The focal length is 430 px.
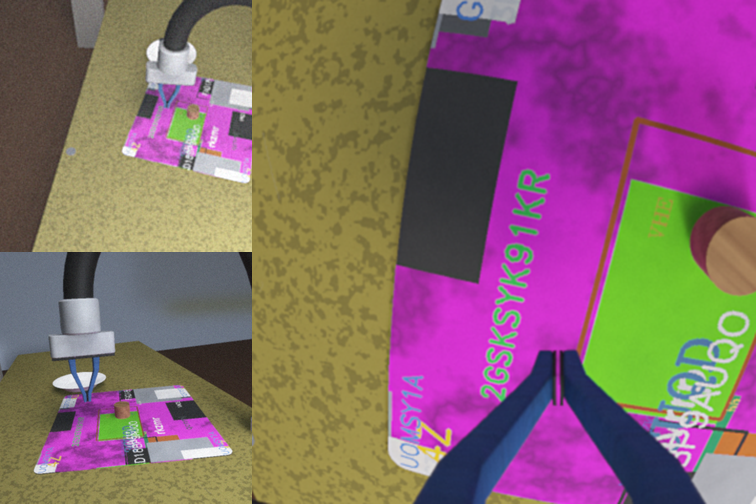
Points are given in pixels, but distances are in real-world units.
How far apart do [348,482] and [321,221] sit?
0.18m

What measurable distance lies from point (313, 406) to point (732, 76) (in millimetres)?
293

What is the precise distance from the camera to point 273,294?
0.23 metres

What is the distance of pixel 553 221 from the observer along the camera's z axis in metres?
0.19

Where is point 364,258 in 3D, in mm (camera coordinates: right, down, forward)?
(-71, 3, 210)

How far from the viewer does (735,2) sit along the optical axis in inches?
5.83

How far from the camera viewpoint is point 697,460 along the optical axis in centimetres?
21.0

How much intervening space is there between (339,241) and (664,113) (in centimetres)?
16.6

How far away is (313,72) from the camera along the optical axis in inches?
7.45

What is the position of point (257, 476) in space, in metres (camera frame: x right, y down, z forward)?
(-0.208, 0.178, 0.281)

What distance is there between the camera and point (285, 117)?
197 mm

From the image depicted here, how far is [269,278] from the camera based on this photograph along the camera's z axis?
224 mm

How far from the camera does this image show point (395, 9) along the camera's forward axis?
0.575ft

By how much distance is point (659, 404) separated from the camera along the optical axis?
204 millimetres

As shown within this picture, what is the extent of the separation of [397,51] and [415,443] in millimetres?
212

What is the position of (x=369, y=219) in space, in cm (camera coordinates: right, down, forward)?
(-6.6, -1.6, 20.4)
